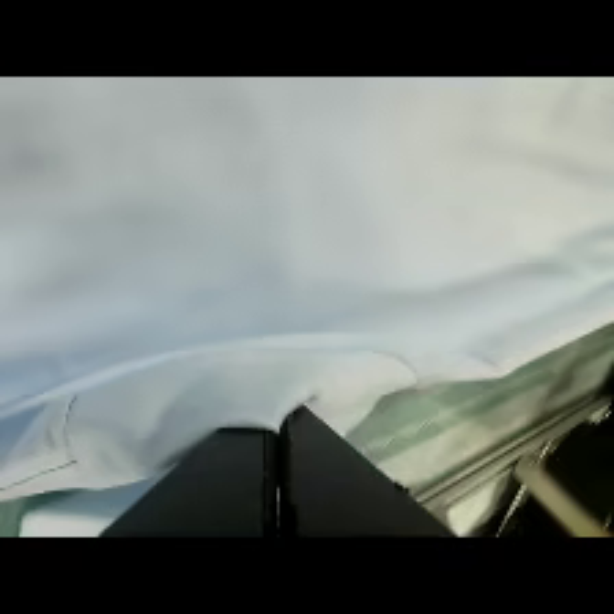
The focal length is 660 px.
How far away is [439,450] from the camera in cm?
47.7

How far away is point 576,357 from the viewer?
0.592 metres

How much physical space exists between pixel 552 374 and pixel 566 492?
12.9cm

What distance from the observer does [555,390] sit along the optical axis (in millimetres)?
597

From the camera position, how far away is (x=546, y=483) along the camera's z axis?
62.4 cm

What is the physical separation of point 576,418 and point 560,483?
0.274 feet

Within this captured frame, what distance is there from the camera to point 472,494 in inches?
22.94

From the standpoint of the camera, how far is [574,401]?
0.661 metres

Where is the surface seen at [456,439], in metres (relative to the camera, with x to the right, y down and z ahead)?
(0.126, 0.091, 0.489)

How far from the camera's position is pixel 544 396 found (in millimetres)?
584

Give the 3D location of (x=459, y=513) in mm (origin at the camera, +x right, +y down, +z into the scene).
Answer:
(153, 174, 581)

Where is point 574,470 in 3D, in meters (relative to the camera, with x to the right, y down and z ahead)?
(0.280, 0.148, 0.639)

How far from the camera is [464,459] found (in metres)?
0.521

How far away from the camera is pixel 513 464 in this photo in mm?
624
